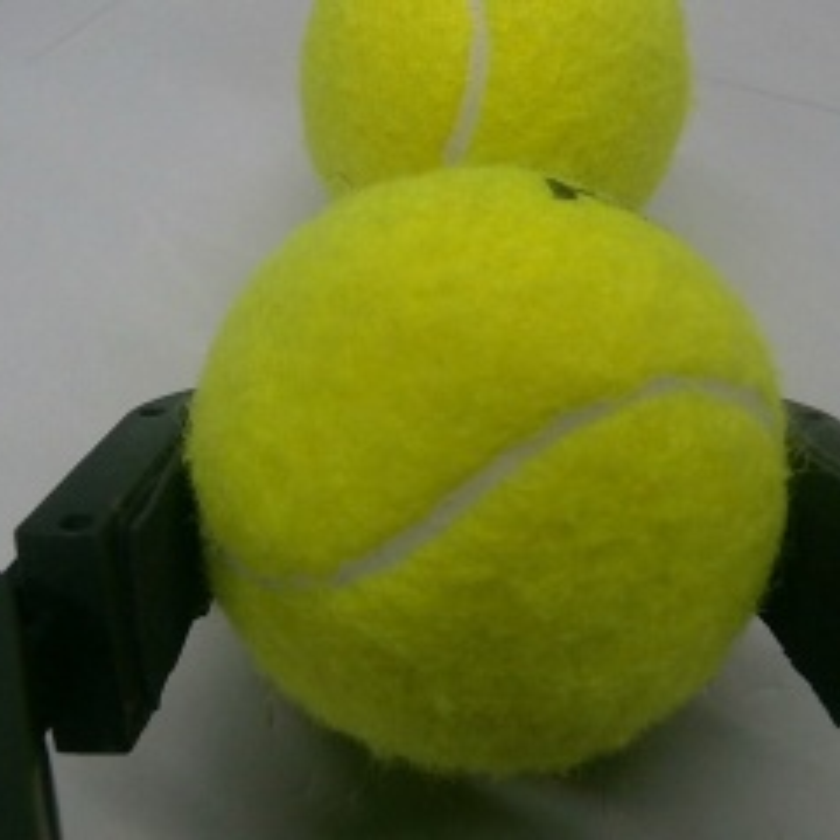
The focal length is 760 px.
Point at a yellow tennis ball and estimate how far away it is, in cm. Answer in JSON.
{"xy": [488, 453], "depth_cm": 5.3}
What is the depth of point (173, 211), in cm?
16.5
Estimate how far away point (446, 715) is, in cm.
6.1
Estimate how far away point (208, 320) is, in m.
0.147
